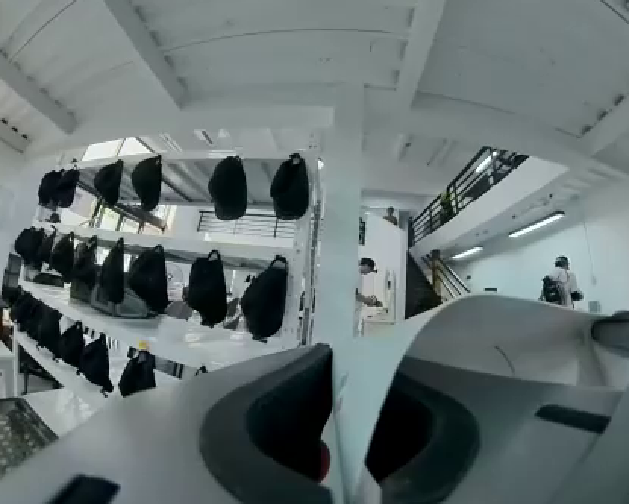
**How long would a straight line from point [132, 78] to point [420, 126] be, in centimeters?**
249.1 cm

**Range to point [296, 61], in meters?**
1.345 m

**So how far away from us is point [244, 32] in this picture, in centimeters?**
112.3 cm

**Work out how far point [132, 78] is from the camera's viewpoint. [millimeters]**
1385 mm

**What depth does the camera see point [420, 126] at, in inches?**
59.6 in

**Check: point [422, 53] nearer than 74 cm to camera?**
no

